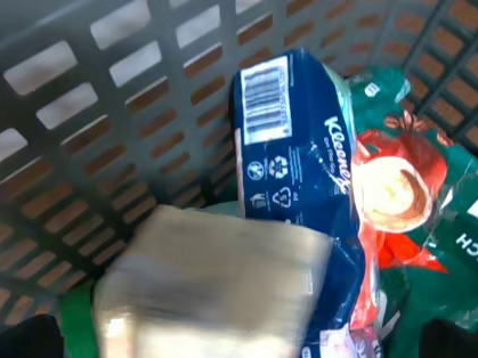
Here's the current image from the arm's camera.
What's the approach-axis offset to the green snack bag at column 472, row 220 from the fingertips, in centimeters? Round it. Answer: 12 centimeters from the fingertips.
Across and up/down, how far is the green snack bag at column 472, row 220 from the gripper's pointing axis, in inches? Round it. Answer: Move the gripper 5 inches right and 1 inch down.
